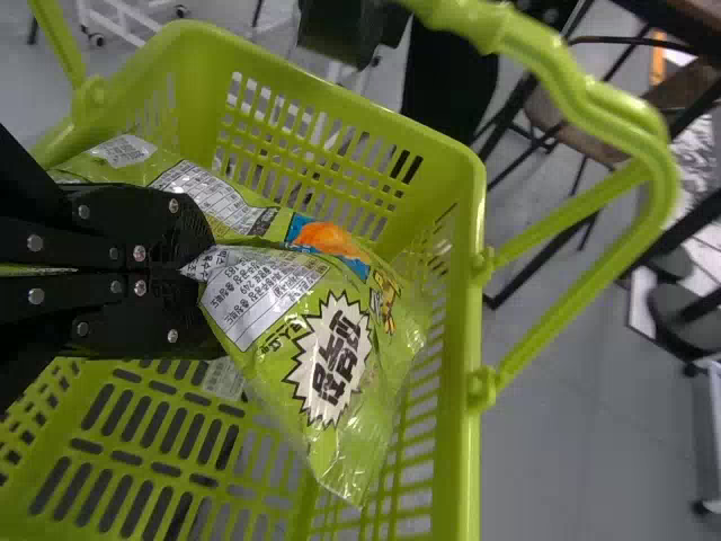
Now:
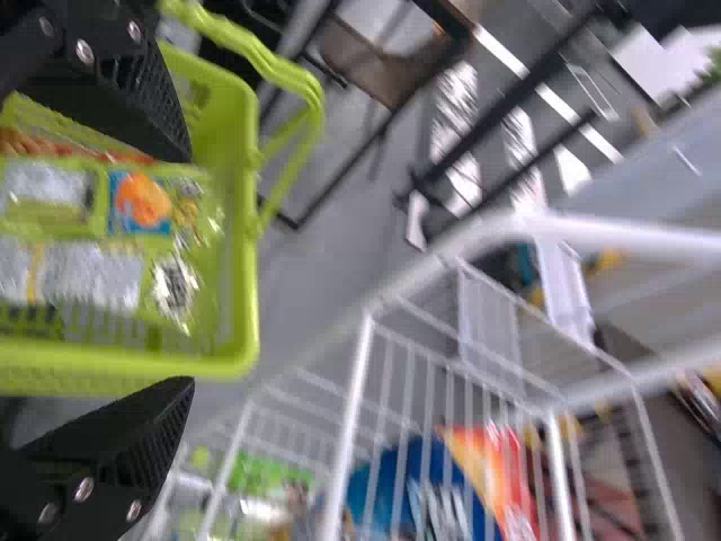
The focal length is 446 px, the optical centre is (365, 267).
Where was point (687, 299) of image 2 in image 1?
out of view
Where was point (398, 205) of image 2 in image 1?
[617, 282]
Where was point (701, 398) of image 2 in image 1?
out of view
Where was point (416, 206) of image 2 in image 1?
[641, 283]
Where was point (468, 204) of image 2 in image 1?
[714, 280]
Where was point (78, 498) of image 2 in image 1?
on the gripper
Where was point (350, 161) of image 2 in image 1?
[566, 233]
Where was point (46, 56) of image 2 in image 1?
on the gripper
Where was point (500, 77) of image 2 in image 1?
out of view
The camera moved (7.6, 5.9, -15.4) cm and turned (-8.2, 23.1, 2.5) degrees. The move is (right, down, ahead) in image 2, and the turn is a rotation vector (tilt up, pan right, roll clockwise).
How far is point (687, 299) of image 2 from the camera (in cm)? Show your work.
In image 1: out of view, so can't triangulate
Estimated depth: about 140.5 cm
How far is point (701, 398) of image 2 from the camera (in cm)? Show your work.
In image 1: out of view, so can't triangulate
Estimated depth: about 111.3 cm
